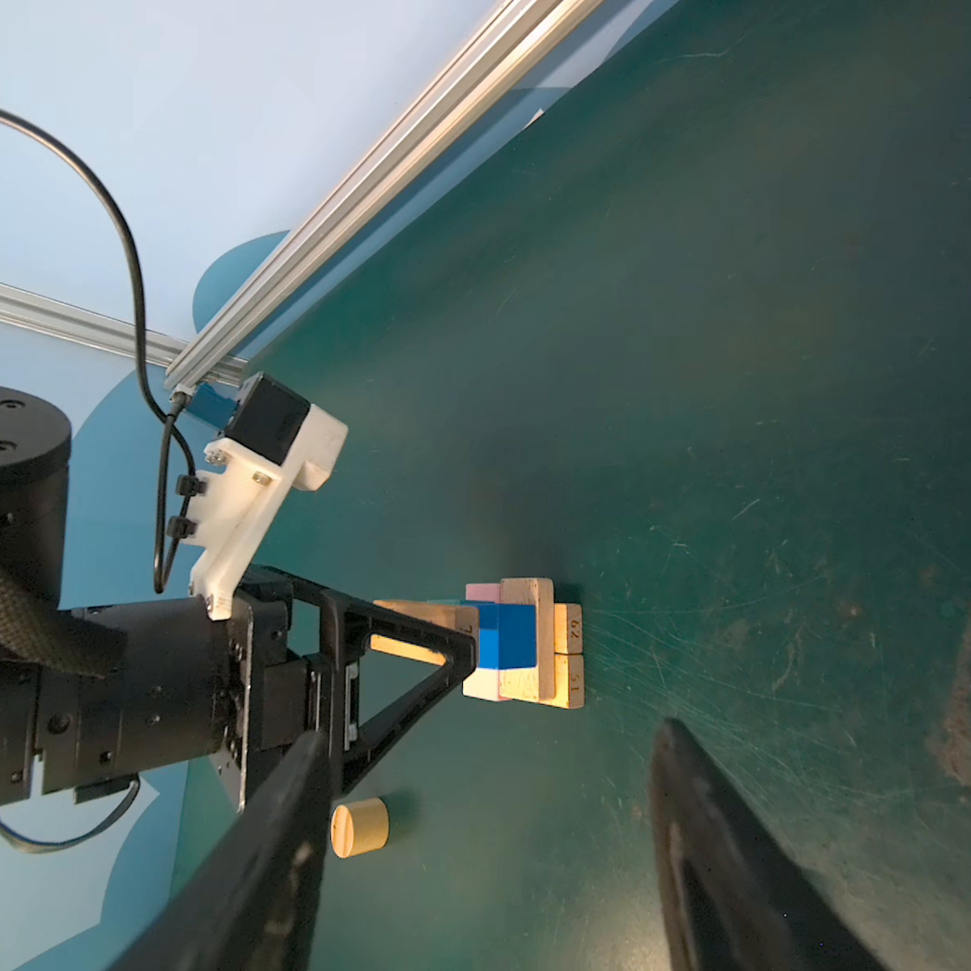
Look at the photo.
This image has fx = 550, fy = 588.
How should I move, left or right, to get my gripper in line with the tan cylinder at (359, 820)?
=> left
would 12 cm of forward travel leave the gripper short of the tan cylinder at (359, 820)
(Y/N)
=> Y
